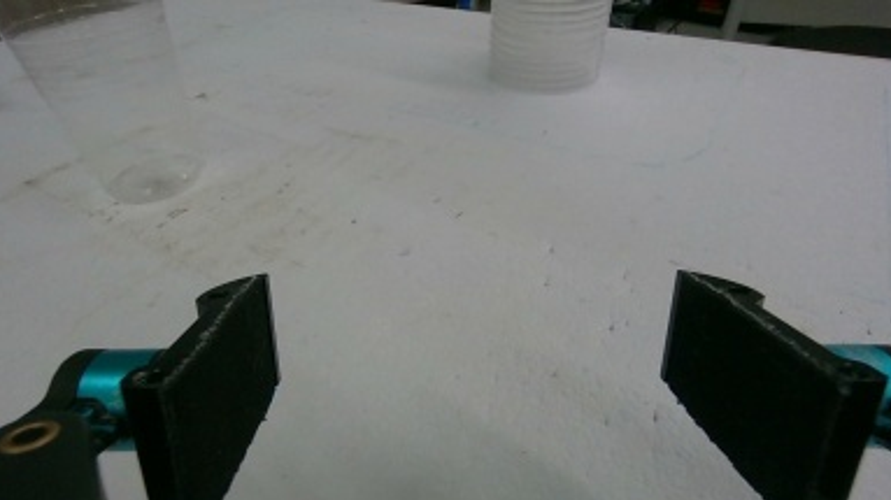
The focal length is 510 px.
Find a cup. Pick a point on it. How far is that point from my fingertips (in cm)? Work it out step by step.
Where the fingertips would meet: pixel (455, 307), depth ≈ 11.2 cm
Cup: pixel (91, 45), depth ≈ 19.5 cm
Ahead = object depth − fingertip depth = 19.5 − 11.2 = 8.3 cm
Right of the fingertips ≈ -13.5 cm
Down from the fingertips ≈ -9.7 cm
Straight-line distance = √(ahead² + right² + down²) = √(8.3² + (-13.5)² + (-9.7)²) = 18.6 cm
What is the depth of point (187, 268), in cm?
19.8
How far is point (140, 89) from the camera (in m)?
0.21
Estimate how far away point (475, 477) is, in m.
0.13
